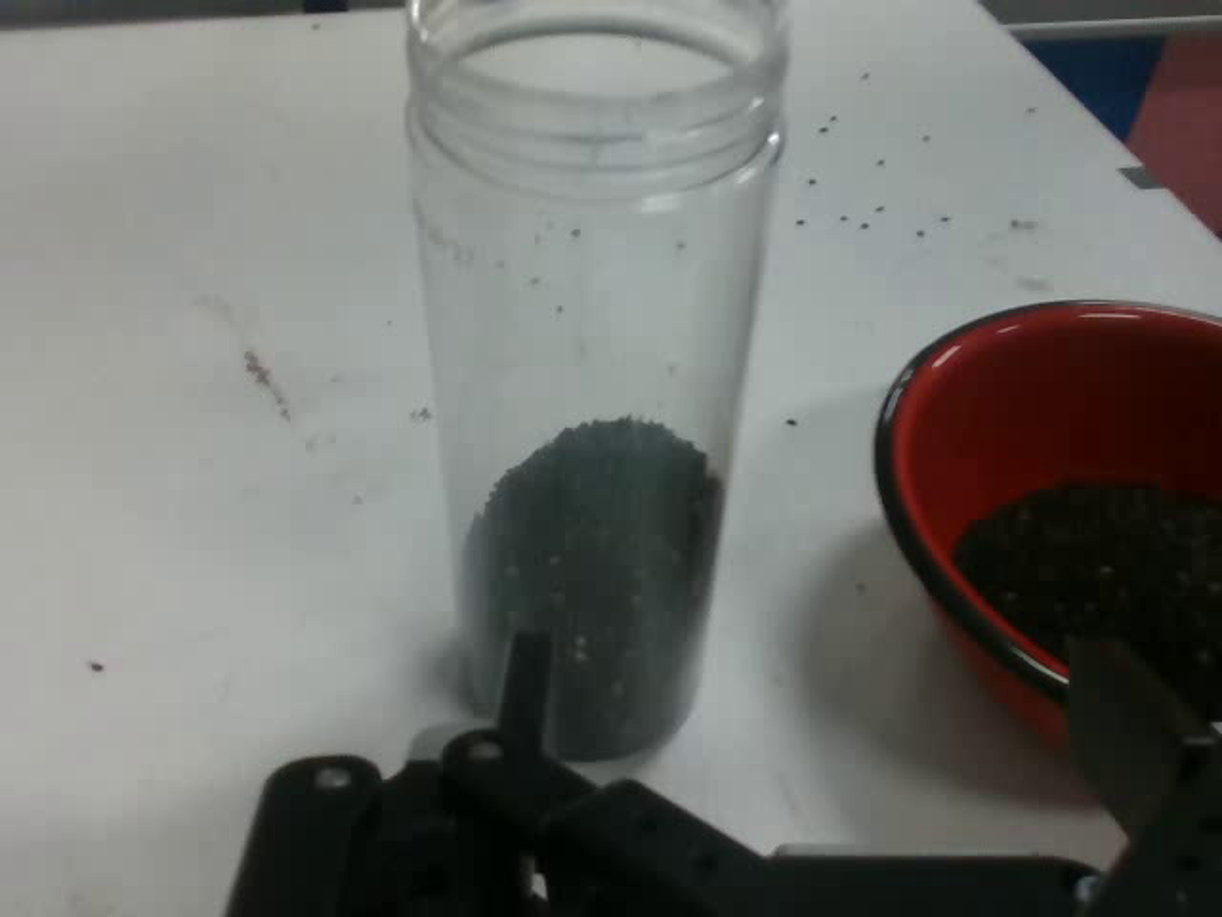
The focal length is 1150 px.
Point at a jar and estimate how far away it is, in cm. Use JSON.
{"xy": [596, 138], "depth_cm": 16.8}
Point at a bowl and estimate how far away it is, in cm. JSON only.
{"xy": [1051, 392], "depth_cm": 32.8}
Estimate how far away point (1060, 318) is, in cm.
32.2
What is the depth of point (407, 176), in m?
0.48
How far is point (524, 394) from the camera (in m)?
0.20
